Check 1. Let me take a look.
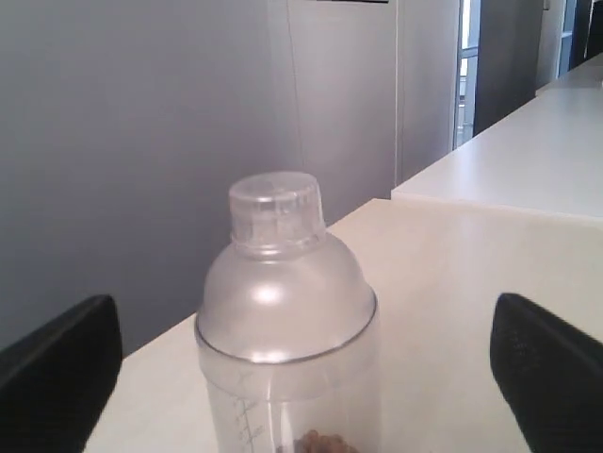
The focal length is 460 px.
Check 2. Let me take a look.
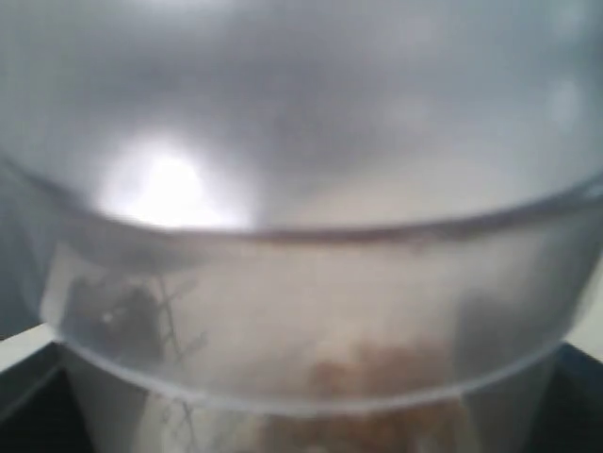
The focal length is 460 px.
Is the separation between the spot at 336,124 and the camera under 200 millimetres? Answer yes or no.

no

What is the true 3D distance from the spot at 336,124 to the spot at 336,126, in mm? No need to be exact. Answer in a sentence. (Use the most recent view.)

It comes to 1 millimetre.

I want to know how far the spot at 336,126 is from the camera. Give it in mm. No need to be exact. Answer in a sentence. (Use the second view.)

It's about 249 millimetres away.

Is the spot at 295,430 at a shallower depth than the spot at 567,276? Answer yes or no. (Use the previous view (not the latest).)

yes

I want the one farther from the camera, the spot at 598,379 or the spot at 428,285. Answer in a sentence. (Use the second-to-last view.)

The spot at 428,285 lies farther out.

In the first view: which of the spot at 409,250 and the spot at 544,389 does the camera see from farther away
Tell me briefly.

the spot at 409,250

